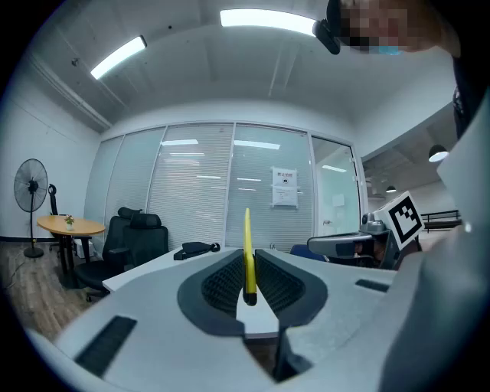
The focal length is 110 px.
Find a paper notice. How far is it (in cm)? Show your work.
Pixel: (285, 191)
Endpoints: (284, 168), (284, 206)
Apparent span = 206 - 168 = 38 px
Physical span ≈ 45.4 cm
Distance from the camera = focal length * physical span / apparent span = 110 * 45.4 / 38 = 131.4 cm
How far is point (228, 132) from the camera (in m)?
1.420
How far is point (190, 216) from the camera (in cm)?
121.6
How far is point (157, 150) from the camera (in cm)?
132.9
